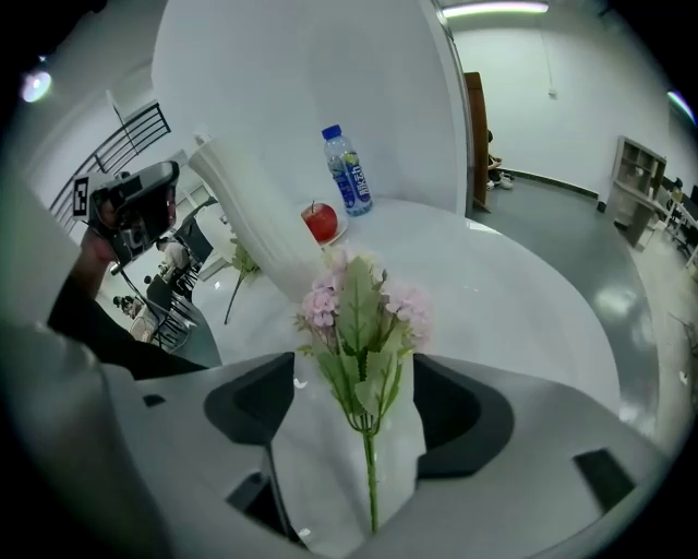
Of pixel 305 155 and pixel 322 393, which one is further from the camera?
pixel 305 155

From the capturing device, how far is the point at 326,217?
1.062 feet

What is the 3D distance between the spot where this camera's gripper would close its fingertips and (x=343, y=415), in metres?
0.091

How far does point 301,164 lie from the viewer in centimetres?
53.5

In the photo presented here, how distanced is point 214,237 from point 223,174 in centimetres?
41.3

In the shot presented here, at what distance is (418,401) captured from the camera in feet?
0.238

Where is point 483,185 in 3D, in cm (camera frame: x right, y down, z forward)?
(144.4, -98.4, 139.1)

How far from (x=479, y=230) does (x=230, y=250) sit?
0.647 meters

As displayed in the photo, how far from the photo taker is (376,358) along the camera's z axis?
0.095 meters

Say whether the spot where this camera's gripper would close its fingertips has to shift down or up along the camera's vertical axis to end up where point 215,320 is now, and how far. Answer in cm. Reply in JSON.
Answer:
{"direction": "down", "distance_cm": 6.1}

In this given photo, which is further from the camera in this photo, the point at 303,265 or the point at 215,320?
the point at 215,320

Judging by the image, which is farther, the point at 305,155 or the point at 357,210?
the point at 305,155

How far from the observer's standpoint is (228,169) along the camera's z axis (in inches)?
4.95

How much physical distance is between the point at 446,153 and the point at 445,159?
0.046 feet

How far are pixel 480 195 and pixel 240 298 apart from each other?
7.497 feet

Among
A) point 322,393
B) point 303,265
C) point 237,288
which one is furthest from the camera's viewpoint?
point 237,288

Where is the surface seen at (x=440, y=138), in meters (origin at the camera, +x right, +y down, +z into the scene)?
(0.170, -0.265, 0.242)

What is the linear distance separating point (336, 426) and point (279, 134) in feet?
2.620

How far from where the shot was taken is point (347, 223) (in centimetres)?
38.2

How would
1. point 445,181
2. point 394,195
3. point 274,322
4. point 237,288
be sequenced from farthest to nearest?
1. point 394,195
2. point 237,288
3. point 445,181
4. point 274,322

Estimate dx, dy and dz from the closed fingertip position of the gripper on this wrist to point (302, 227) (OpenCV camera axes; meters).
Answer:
(-0.060, -0.115, 0.103)

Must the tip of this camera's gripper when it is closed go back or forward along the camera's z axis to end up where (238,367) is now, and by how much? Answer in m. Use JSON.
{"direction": "back", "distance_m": 0.049}

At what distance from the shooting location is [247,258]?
363 mm

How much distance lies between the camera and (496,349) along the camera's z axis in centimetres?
12.8

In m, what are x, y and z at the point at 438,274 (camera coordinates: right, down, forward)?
(0.120, 0.001, 0.213)

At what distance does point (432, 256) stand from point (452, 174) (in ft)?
0.670

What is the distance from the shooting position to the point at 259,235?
6.95 inches
